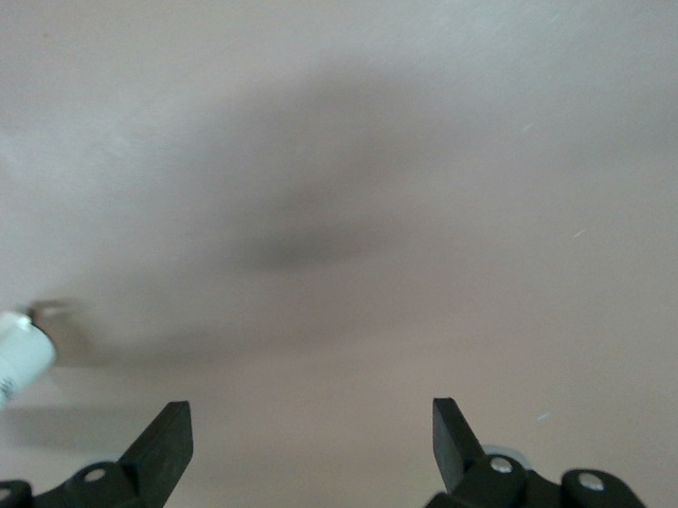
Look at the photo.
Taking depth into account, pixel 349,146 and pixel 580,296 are 26.4 cm apart.
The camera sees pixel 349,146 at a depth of 36.6 cm.
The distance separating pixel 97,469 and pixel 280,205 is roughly 31.3 cm.
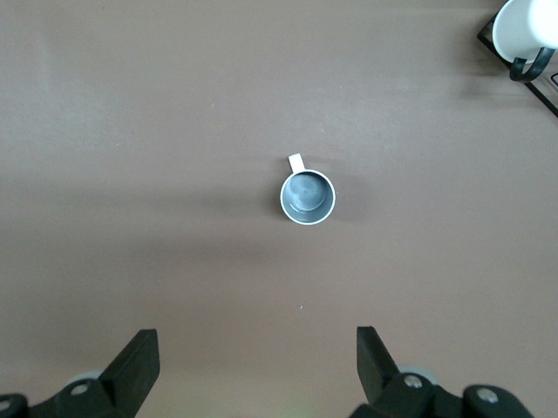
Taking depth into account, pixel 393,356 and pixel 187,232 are 45.6 cm apart.
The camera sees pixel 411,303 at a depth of 62.1 cm.
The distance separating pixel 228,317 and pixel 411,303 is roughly 34.4 cm.
